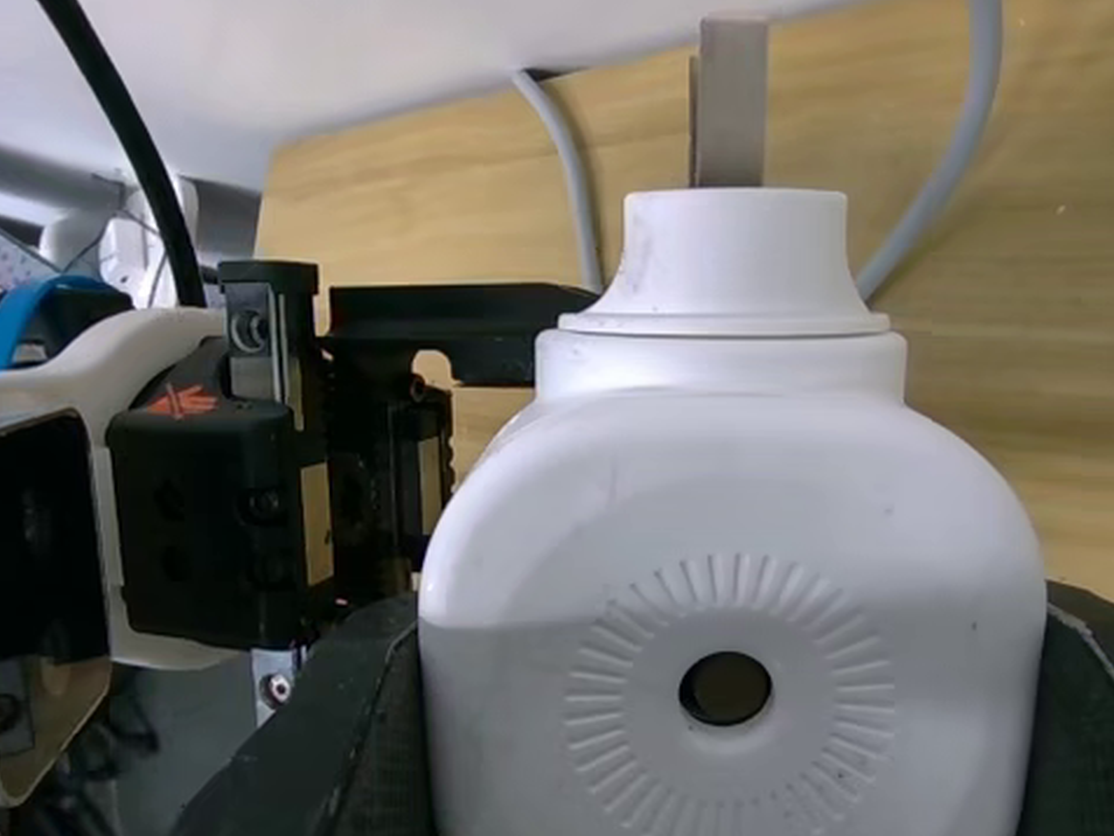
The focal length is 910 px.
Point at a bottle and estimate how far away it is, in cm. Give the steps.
Position in the image: (734, 603)
Endpoints: (423, 581), (1042, 581)
Apparent span = 1042 − 423 = 619 px
True span ≈ 5.4 cm
Depth = focal length × true span / apparent span = 910 × 5.4 / 619 = 7.9 cm
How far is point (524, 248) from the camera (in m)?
0.377
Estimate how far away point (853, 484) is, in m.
0.077
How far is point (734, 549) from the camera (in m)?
0.077
